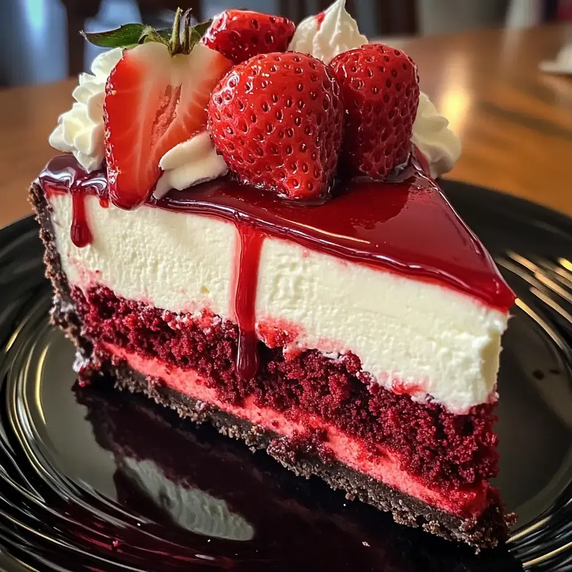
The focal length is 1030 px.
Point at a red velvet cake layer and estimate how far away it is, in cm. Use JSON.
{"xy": [304, 390], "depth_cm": 24.9}
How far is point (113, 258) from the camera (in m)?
0.26
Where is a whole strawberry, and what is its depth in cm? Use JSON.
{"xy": [279, 123], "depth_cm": 22.3}
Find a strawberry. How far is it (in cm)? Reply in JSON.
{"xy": [153, 113], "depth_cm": 23.7}
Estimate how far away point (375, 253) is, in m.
0.22
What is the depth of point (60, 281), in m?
0.28
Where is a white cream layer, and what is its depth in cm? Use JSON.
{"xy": [294, 297], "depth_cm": 23.9}
